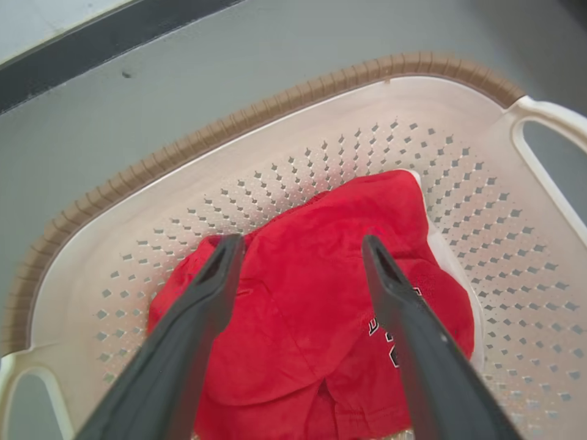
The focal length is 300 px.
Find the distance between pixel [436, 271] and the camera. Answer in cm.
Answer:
Approx. 24 cm.
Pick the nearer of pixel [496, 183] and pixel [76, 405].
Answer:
Pixel [76, 405].
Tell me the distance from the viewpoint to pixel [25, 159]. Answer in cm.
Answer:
Approx. 34 cm.
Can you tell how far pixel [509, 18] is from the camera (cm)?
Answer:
Approx. 34 cm.
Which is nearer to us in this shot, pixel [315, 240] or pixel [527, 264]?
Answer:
Pixel [527, 264].
